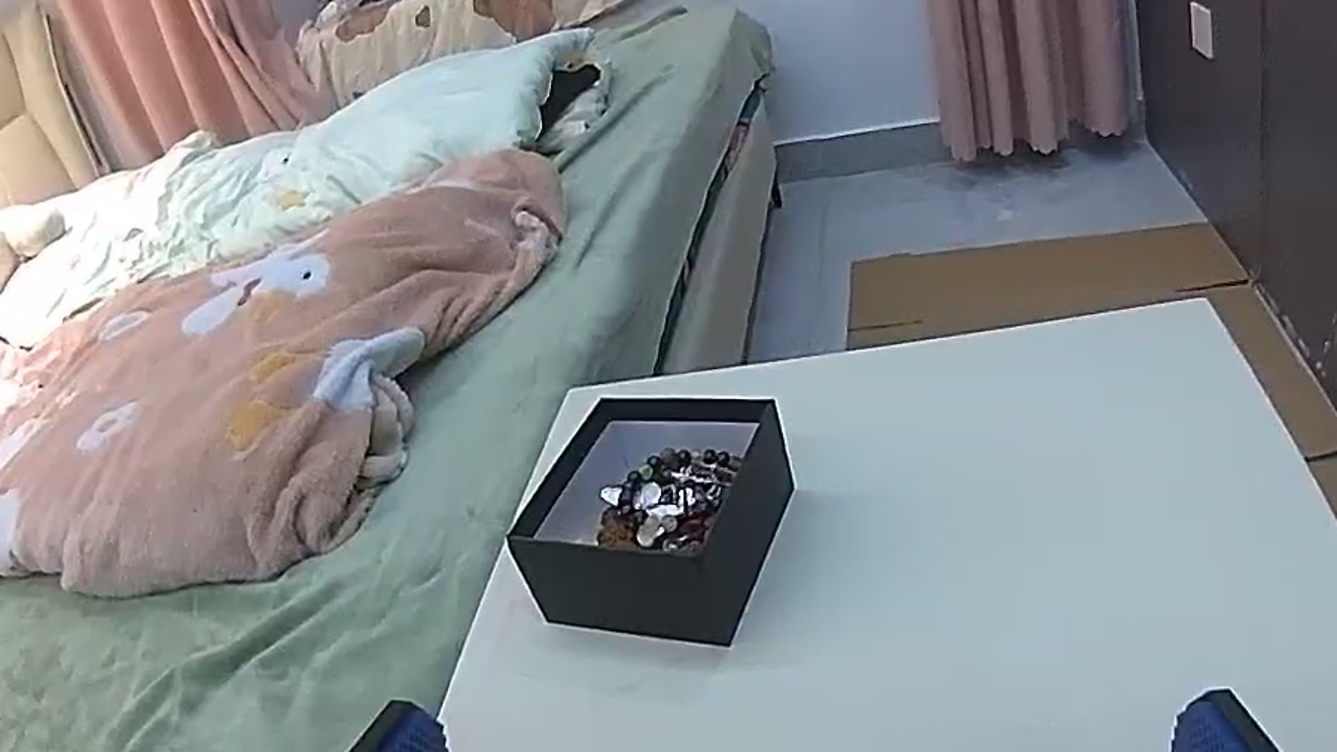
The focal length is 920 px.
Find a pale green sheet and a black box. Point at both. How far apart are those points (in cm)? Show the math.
Pale green sheet: pixel (224, 691), depth ≈ 45.7 cm
Black box: pixel (629, 590), depth ≈ 42.2 cm
Gap across the image ≈ 28.0 cm
Depth gap = 45.7 - 42.2 = 3.5 cm
Total distance = √(gap across the image² + depth gap²) = √(28.0² + 3.5²) = 28.2 cm
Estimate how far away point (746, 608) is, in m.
0.443
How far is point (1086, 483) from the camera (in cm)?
46.3
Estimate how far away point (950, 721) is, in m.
0.366
